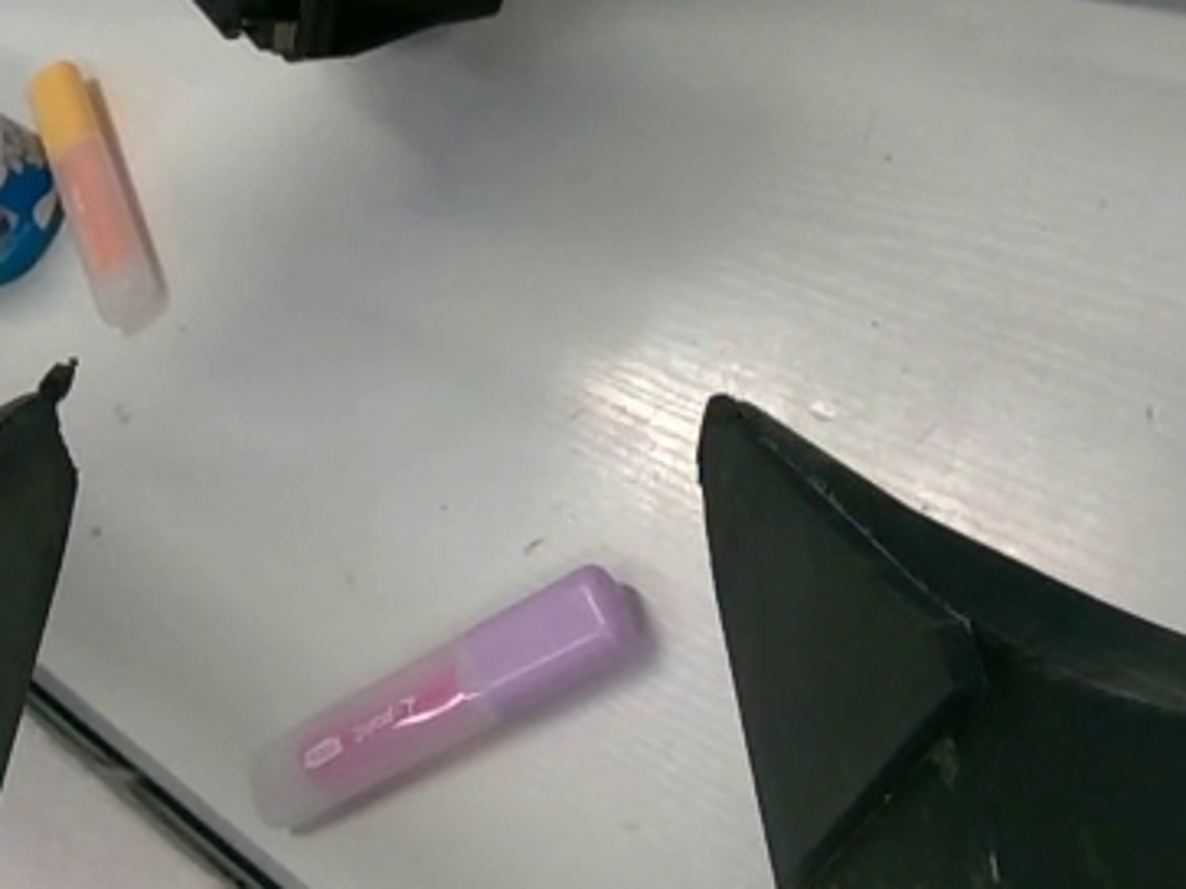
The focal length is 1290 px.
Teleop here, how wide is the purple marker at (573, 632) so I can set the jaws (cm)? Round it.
2

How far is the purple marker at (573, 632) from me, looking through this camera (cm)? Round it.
31

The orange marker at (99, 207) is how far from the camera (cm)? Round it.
46

